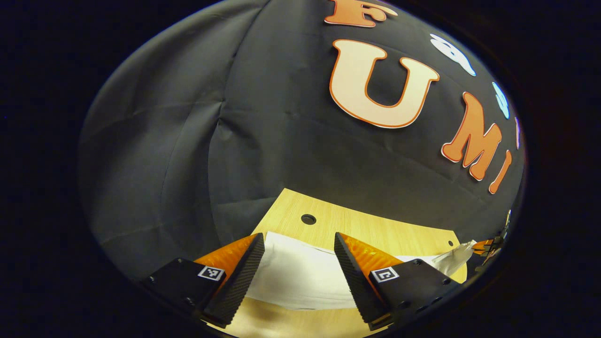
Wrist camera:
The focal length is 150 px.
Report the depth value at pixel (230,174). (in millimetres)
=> approximately 555 mm
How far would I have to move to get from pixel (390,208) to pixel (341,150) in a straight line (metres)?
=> approximately 0.317 m
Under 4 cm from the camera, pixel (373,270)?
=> nope
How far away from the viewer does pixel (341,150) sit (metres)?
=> approximately 0.424 m
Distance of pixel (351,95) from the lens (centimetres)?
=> approximately 32.2 cm
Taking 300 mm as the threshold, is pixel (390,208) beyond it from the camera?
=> yep
